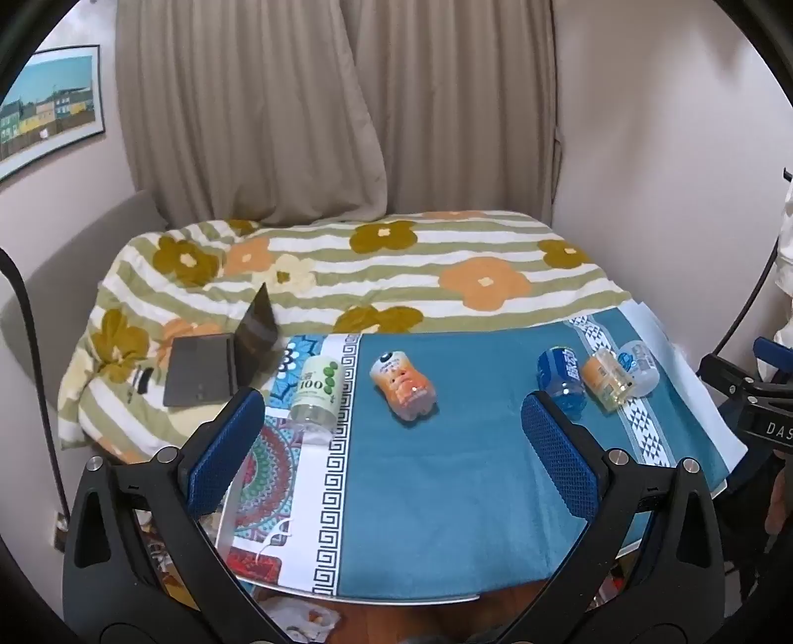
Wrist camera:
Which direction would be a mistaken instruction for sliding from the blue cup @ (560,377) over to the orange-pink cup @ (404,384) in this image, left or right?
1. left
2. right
2. right
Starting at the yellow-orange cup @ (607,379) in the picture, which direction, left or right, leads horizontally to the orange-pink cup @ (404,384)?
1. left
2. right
1. left
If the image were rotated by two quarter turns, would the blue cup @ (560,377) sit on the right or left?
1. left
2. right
1. left
